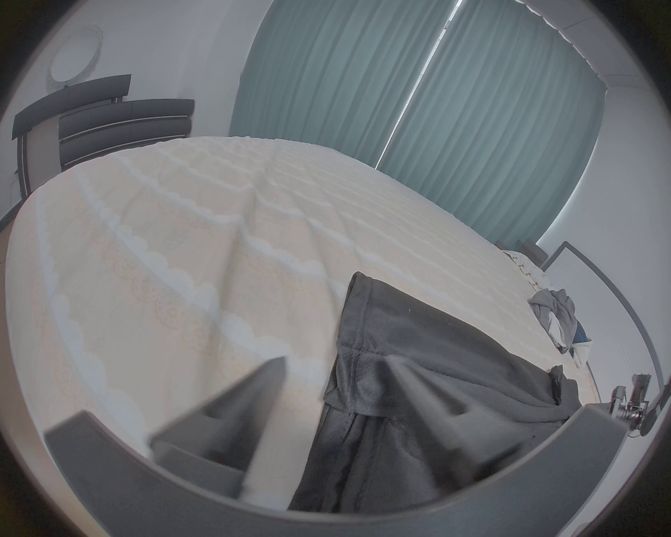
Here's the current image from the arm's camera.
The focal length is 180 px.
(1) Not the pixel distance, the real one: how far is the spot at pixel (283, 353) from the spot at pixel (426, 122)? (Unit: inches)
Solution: 65.1
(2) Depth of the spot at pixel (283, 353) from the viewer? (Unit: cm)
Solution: 9.9
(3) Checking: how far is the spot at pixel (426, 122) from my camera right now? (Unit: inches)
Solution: 41.0
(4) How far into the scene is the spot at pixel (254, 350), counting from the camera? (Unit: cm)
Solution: 9.3
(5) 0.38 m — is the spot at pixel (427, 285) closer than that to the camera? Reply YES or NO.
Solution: YES
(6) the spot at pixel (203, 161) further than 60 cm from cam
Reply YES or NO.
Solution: NO
